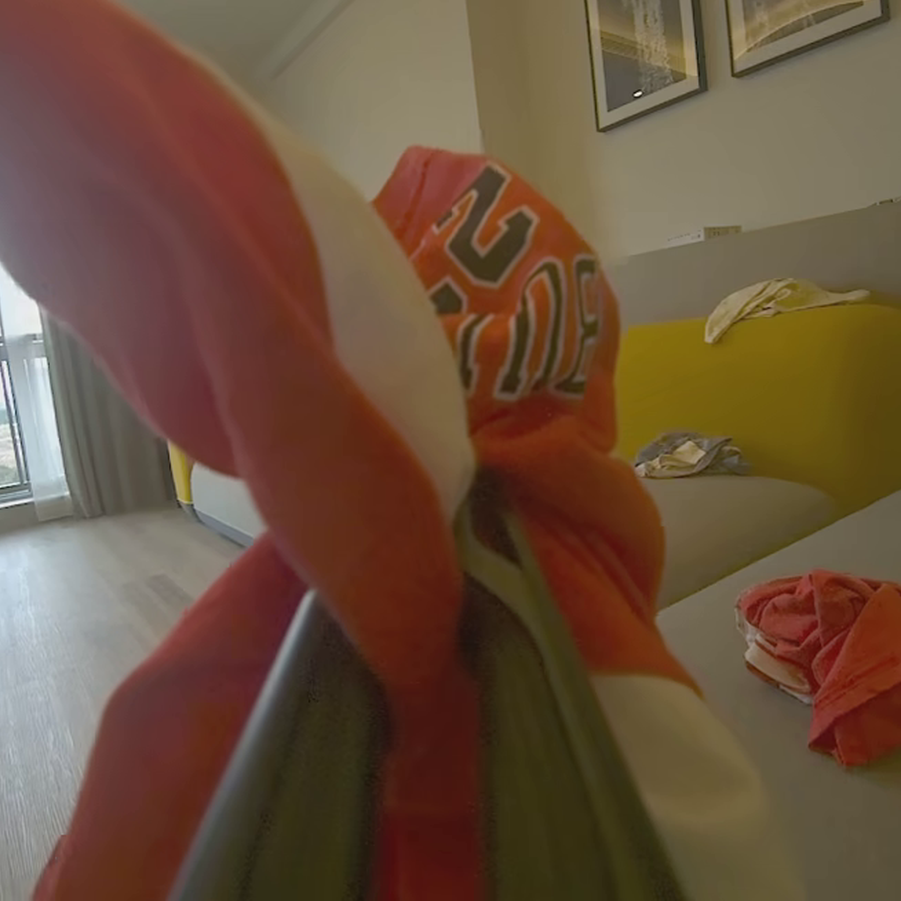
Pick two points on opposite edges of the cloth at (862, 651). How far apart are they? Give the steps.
Physical size ≈ 12.5 cm
Edges: (851, 765), (869, 580)
Size in pixels = √((869 − 851)² + (765 − 580)²) = 186 px
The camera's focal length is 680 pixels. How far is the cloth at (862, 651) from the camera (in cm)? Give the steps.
Distance = focal length × physical size ÷ size in pixels = 680 × 12.5 ÷ 186 = 45.7 cm
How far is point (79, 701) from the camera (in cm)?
136.6
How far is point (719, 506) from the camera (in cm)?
106.9
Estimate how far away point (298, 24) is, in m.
2.89
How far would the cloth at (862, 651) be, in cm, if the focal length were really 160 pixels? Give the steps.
Distance = focal length × physical size ÷ size in pixels = 160 × 12.5 ÷ 186 = 10.8 cm
